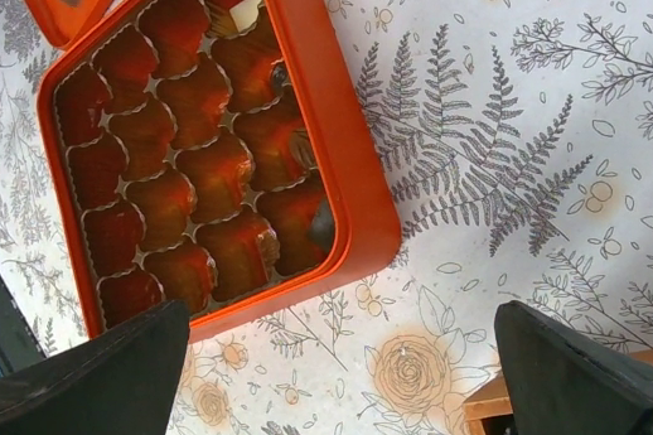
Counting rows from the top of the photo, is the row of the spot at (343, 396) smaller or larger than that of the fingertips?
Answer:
larger
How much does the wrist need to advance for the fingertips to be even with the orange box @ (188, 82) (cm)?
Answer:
17.9 cm
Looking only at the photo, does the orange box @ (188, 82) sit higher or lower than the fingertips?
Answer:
higher
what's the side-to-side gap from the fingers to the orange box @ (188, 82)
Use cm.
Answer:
8.5 cm to the left
